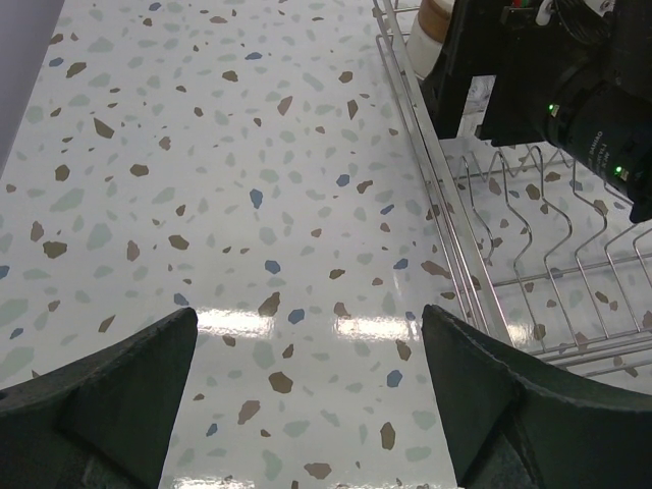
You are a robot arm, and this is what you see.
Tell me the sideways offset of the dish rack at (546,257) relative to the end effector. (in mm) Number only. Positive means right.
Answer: 217
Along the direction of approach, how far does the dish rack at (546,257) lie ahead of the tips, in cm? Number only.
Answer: 16.7
